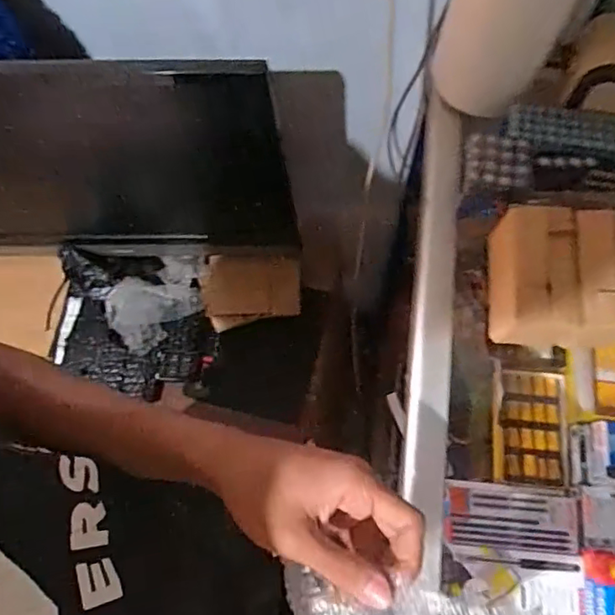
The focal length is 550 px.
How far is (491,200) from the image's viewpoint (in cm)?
47.2

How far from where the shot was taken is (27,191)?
0.744 metres

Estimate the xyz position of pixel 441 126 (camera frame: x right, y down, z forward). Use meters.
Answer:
(0.130, -0.174, 0.527)

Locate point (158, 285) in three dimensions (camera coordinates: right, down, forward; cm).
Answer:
(-21.8, -3.3, 84.2)

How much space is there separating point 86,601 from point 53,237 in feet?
2.033

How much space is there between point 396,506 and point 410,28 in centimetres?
65.2

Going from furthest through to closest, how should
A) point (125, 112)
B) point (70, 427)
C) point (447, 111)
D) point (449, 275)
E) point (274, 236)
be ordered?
point (274, 236), point (125, 112), point (447, 111), point (449, 275), point (70, 427)

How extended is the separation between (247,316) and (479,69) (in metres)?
0.493

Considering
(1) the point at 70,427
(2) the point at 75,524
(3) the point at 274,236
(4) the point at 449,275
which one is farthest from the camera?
(3) the point at 274,236

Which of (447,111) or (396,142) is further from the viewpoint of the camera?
(396,142)

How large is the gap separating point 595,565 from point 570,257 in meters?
0.324

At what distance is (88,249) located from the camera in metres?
0.852

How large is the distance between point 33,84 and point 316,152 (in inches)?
14.74

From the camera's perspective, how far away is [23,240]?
0.826m

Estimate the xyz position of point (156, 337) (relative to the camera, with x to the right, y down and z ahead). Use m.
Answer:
(-0.215, 0.043, 0.821)

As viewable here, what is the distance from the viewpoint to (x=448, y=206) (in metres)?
0.486

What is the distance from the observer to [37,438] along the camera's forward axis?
360 millimetres

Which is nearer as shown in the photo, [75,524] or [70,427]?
[75,524]

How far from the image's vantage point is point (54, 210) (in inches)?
30.49

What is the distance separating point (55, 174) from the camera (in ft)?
2.339

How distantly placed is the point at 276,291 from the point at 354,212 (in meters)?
0.195

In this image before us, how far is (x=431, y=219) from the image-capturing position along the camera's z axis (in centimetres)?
49.1

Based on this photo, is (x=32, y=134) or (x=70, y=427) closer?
(x=70, y=427)
